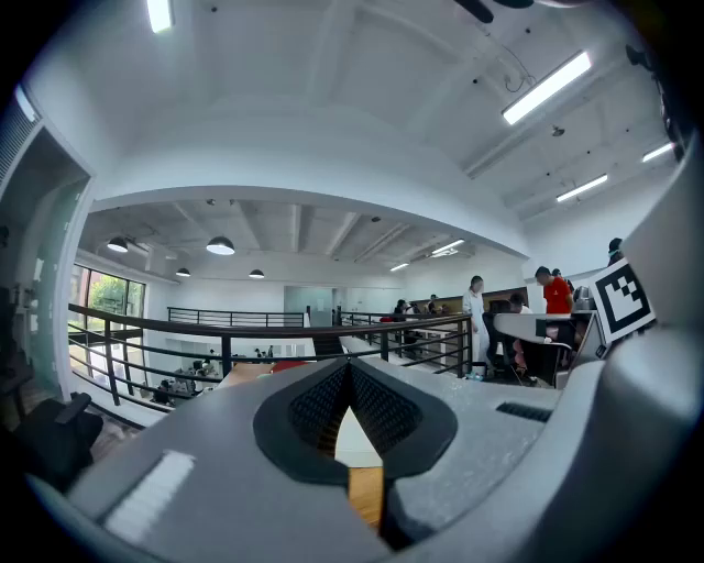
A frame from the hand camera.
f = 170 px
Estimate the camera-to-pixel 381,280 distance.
around 7.34 m
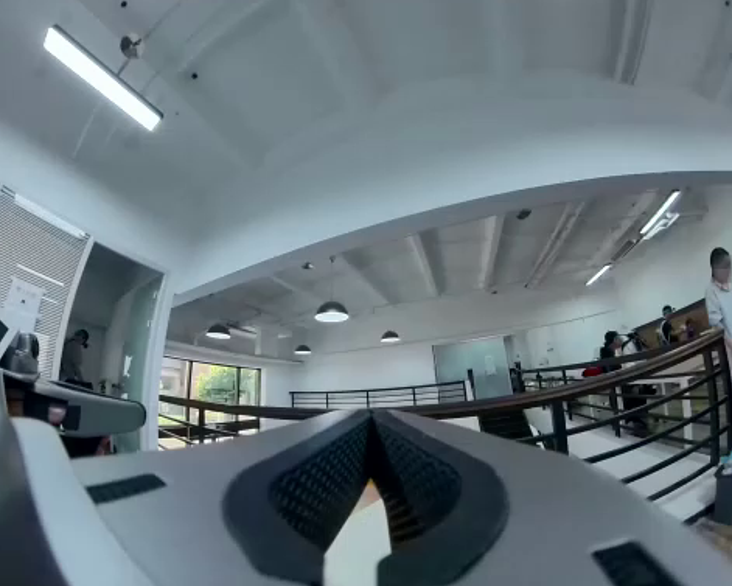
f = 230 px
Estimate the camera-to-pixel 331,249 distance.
around 1.81 m
